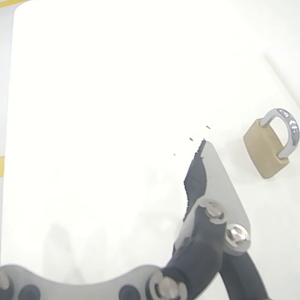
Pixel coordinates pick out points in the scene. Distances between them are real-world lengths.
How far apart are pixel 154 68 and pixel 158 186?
0.512 feet

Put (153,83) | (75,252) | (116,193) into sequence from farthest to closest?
1. (153,83)
2. (116,193)
3. (75,252)

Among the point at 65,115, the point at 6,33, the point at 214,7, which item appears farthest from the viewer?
the point at 6,33

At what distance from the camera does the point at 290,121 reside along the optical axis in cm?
20.6

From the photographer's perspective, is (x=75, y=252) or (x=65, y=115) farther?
(x=65, y=115)

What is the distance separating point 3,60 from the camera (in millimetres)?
1297

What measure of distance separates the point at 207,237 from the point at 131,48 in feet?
0.987

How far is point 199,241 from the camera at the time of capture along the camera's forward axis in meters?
0.085

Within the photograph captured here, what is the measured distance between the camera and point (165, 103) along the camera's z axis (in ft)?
0.948

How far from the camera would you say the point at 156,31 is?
0.349m

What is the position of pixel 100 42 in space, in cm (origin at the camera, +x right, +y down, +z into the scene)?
(-6.9, -15.8, 33.8)

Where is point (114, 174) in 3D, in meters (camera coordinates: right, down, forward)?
(-0.035, 0.025, 0.246)

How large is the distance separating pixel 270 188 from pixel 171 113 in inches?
4.57

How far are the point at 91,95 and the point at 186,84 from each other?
115mm

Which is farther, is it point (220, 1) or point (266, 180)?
point (220, 1)

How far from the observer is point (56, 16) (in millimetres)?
369

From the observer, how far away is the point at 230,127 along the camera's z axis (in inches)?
10.91

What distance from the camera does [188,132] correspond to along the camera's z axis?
273 mm

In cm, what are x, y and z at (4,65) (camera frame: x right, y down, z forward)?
(-87.0, -51.6, 128.0)

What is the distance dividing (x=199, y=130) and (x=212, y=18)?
0.191 meters

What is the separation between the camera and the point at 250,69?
31.5 centimetres

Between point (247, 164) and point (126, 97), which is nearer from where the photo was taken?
point (247, 164)

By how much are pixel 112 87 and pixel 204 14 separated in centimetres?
18.4
